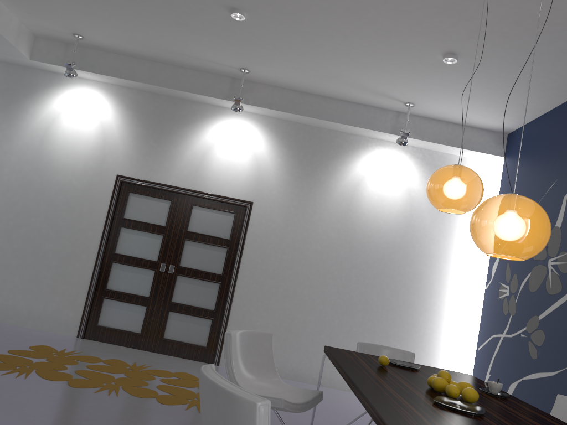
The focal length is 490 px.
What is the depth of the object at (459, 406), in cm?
235.0
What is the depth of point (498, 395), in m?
2.954
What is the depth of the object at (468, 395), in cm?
253.1
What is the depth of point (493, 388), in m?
2.940
